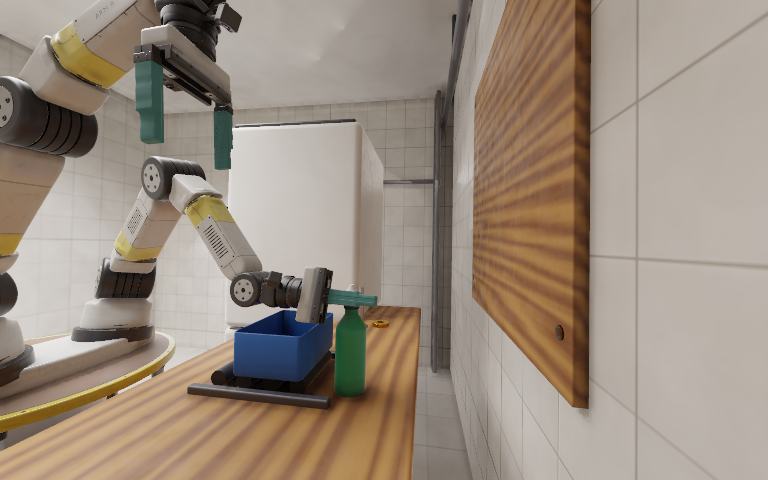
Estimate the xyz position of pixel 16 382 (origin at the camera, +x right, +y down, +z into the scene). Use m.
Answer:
(-0.733, 0.284, 0.545)

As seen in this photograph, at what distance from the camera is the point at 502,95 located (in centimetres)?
88.8

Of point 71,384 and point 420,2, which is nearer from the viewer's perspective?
point 71,384

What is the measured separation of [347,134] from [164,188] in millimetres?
683

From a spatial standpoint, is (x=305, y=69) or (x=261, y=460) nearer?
(x=261, y=460)

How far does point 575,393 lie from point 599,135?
1.361 feet

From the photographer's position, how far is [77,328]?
731mm

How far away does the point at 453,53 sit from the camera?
160.4 centimetres

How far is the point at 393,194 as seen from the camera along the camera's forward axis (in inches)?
110.16

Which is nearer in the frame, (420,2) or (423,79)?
(420,2)

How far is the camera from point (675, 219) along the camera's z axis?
0.295m

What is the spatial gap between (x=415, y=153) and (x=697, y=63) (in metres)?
2.595

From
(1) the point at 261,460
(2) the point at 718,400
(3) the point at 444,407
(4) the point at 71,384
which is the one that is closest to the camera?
(2) the point at 718,400

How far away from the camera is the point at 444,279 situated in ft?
8.881

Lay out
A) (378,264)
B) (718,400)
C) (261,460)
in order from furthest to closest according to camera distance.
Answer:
(378,264)
(261,460)
(718,400)

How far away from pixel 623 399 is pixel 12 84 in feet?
3.250

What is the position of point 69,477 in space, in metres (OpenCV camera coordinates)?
(-0.411, 0.310, 0.357)

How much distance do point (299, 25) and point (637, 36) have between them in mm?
2141

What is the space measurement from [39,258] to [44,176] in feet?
9.227

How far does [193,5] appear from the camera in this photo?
0.382 metres

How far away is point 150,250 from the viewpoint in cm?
75.3

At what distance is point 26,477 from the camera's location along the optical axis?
356 millimetres

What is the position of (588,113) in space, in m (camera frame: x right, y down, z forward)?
(0.338, -0.209, 0.452)
